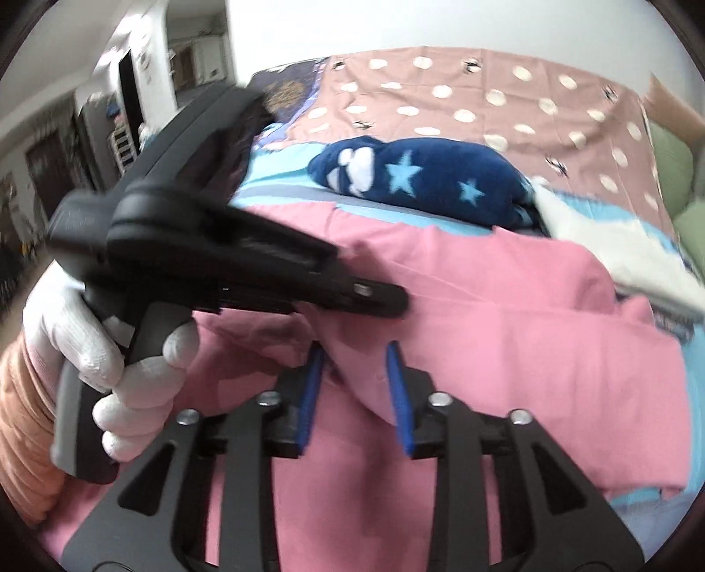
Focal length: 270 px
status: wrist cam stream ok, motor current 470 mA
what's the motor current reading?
The motor current is 470 mA.
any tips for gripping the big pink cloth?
pinch a raised fold and lift gently
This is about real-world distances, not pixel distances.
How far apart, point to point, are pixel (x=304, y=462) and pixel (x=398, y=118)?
I get 904 mm.
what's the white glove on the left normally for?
covering and protecting the hand
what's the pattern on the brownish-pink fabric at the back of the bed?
white polka dots
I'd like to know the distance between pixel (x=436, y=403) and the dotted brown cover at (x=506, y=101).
Estimated: 1028 mm.
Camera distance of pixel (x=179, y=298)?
Roughly 88 mm from the viewpoint.
